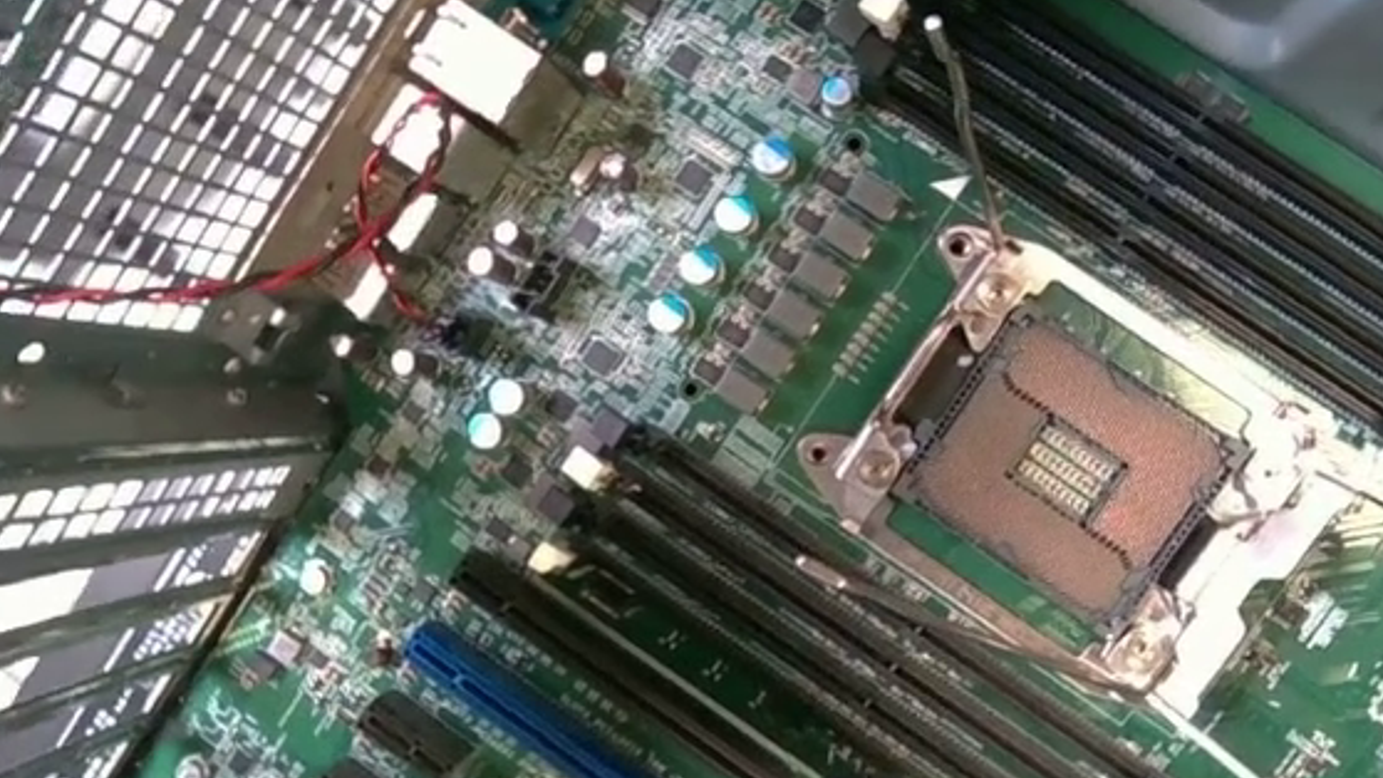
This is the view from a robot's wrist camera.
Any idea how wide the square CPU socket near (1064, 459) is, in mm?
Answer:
The square CPU socket near (1064, 459) has a width of 58 mm.
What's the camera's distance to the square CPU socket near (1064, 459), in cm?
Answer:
The distance from the camera to the square CPU socket near (1064, 459) is 21.8 cm.
